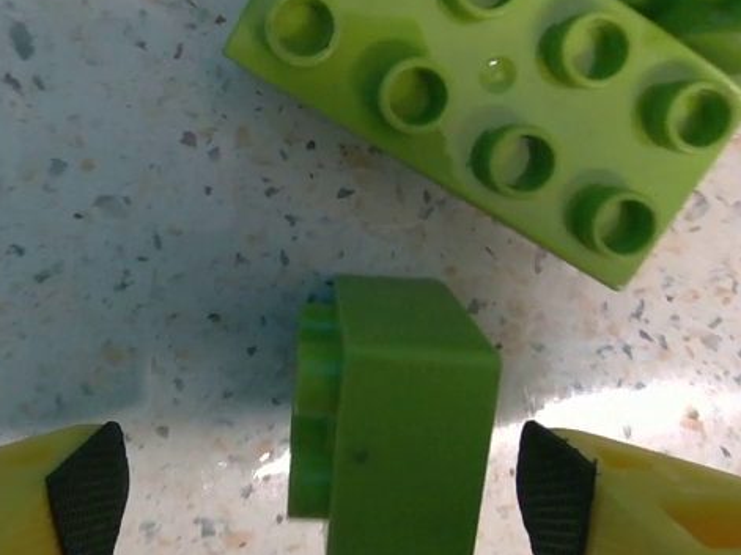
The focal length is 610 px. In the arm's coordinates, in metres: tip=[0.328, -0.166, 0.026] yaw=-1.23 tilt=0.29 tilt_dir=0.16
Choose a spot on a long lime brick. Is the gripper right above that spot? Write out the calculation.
Long lime brick: pixel (496, 77)
Spot straight below the gripper: (322, 458)
Gap right in the picture ≈ 0.021 m
Gap up in the picture ≈ 0.056 m
Picture right, in the arm's axes = (cos(yaw), sin(yaw)) = (cos(-1.23), sin(-1.23)) = (0.334, -0.942)
Picture up, in the arm's axes = (-sin(yaw), cos(yaw)) = (0.942, 0.334)
Move = gap right · picture right + gap up · picture up = 0.021 · (0.334, -0.942) + 0.056 · (0.942, 0.334) = (0.060, -0.001) m
New position = tip + move = (0.328, -0.166) + (0.060, -0.001) = (0.388, -0.167) m
Distance to move = √(0.060² + (-0.001)²) = 0.060 m
Lined up (within 0.02 m)? 0.060 ≥ 0.02, so no
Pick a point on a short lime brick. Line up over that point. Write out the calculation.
Short lime brick: pixel (394, 447)
Spot straight below the gripper: (322, 458)
Gap right in the picture ≈ 0.008 m
Gap up in the picture ≈ 0.012 m
Picture right, in the arm's axes = (cos(yaw), sin(yaw)) = (cos(-1.23), sin(-1.23)) = (0.334, -0.942)
Picture up, in the arm's axes = (-sin(yaw), cos(yaw)) = (0.942, 0.334)
Move = gap right · picture right + gap up · picture up = 0.008 · (0.334, -0.942) + 0.012 · (0.942, 0.334) = (0.014, -0.004) m
New position = tip + move = (0.328, -0.166) + (0.014, -0.004) = (0.342, -0.170) m
Distance to move = √(0.014² + (-0.004)²) = 0.015 m
Lined up before moving (within 0.02 m)? 0.015 < 0.02, so yes
